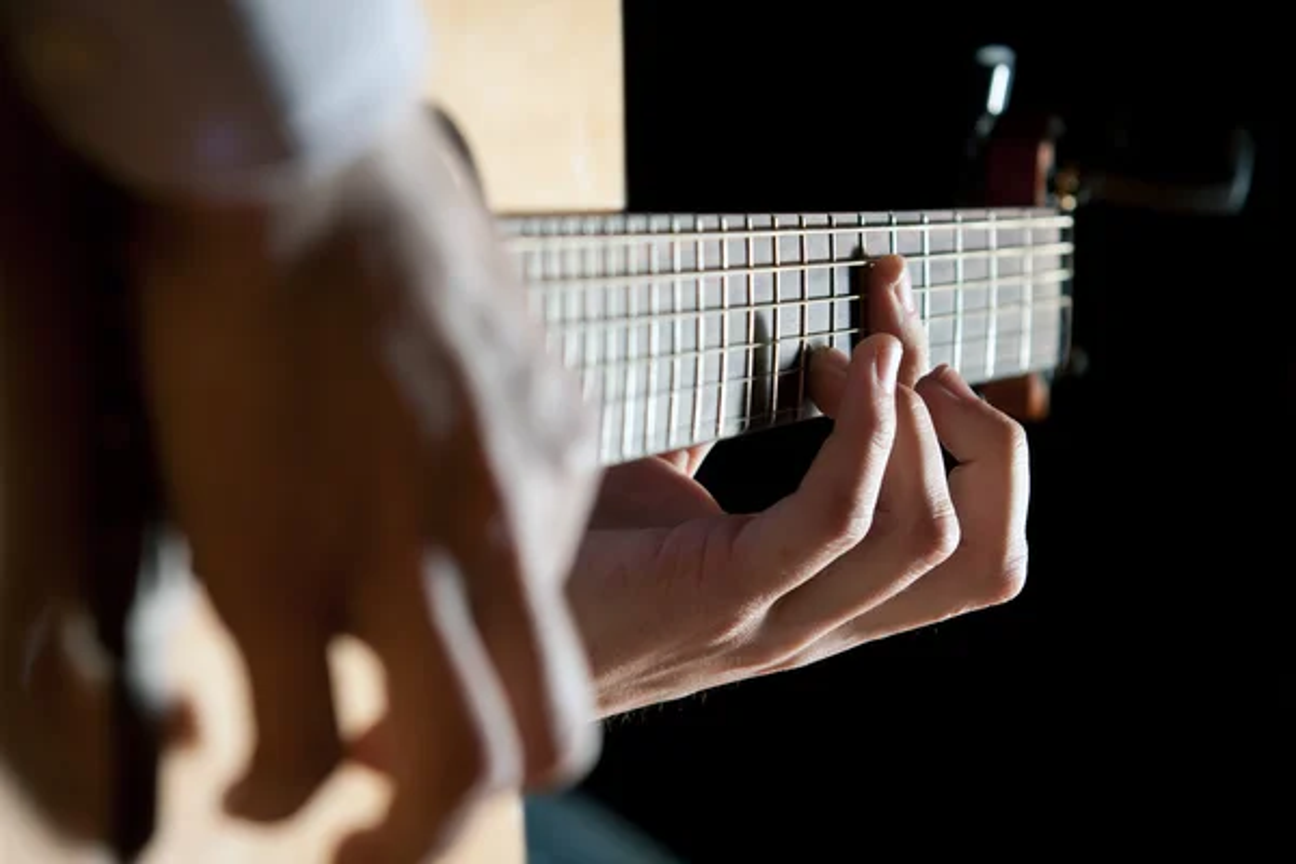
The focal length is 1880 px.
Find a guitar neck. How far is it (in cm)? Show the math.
Location: (776, 303)
Endpoints: (547, 325), (1070, 281)
Apparent span = √((1070 - 547)² + (325 - 281)²) = 525 px
Real span ≈ 19.0 cm
Depth = focal length × real span / apparent span = 1880 × 19.0 / 525 = 68.0 cm
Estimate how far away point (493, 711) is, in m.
0.444
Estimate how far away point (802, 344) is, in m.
0.715
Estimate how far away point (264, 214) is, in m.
0.435
